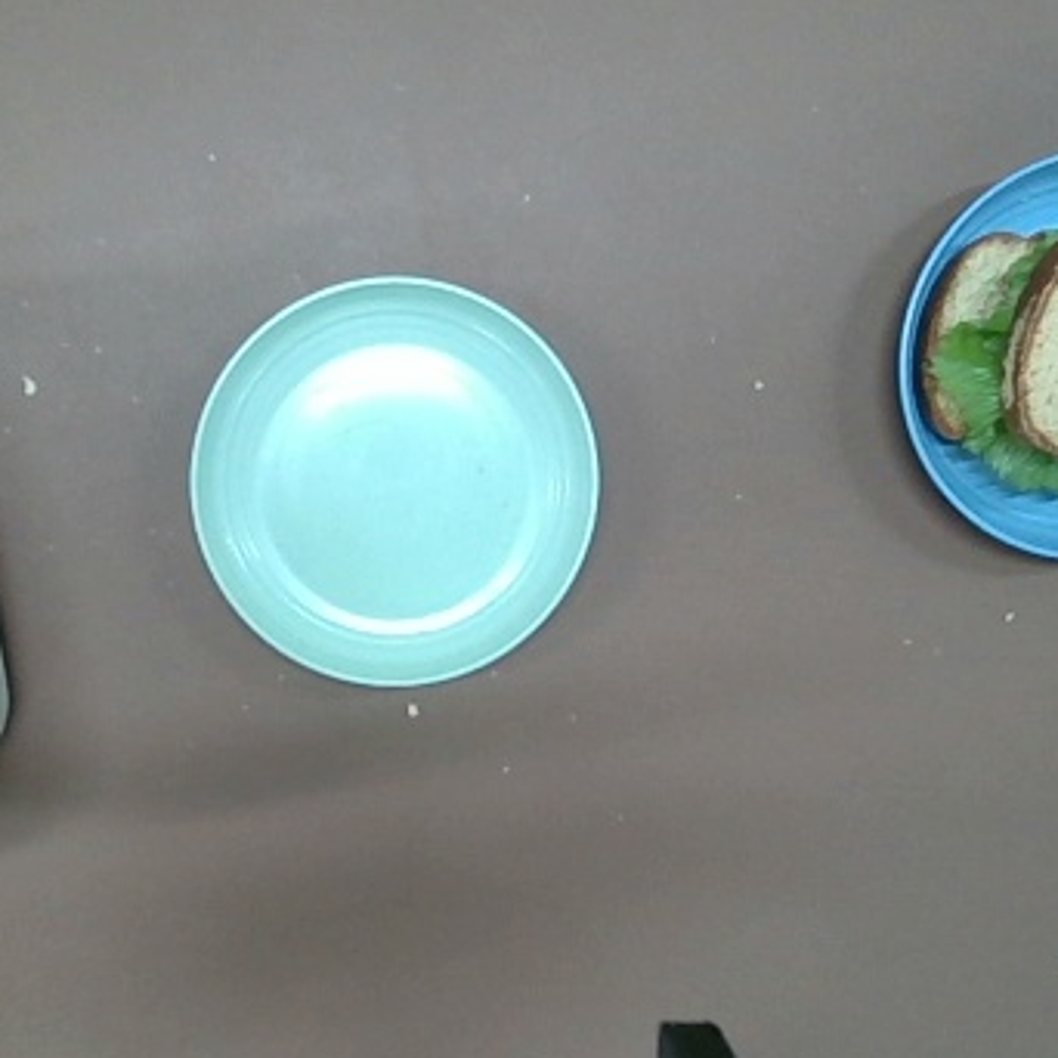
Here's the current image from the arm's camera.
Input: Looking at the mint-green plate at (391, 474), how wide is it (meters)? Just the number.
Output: 0.198
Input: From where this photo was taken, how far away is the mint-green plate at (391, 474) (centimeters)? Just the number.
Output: 60.0
